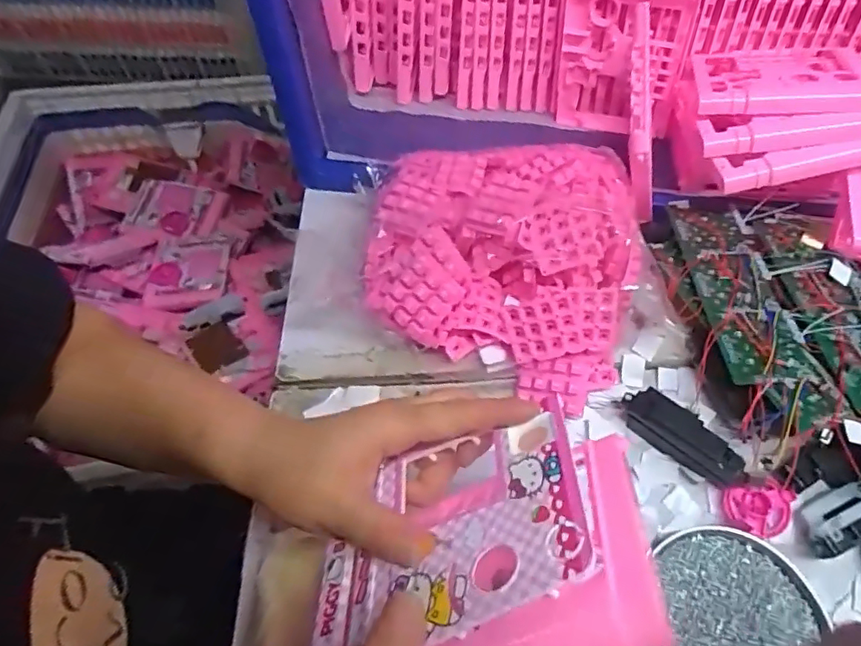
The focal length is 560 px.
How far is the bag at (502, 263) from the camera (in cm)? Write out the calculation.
Edge pixels: (363, 279), (638, 279)
Actual size ≈ 24.2 cm
Apparent size = 638 − 363 = 275 px
Depth = focal length × actual size ÷ apparent size = 560 × 24.2 ÷ 275 = 49.3 cm
